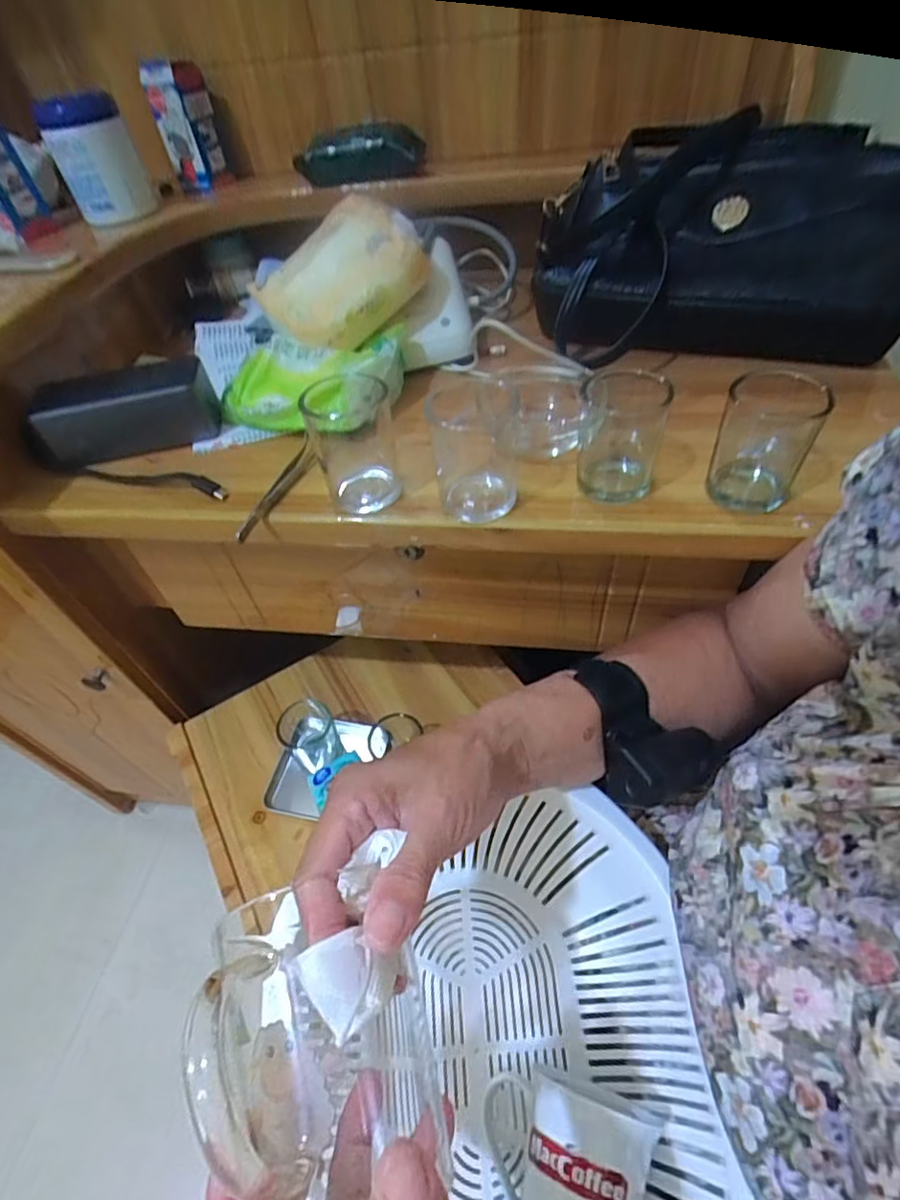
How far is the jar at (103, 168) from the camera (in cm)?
52.4
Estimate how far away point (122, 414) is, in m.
0.42
